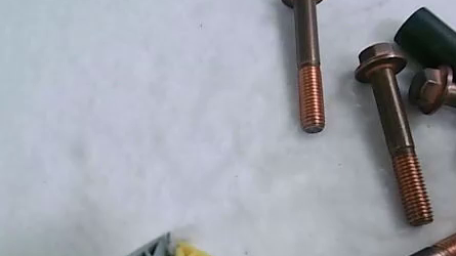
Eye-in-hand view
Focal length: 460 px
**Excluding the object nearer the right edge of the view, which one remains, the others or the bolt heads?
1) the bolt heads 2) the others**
2

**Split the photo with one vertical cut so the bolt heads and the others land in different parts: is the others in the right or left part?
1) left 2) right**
1

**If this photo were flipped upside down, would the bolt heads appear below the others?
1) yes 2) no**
2

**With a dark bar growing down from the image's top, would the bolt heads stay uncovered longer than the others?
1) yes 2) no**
1

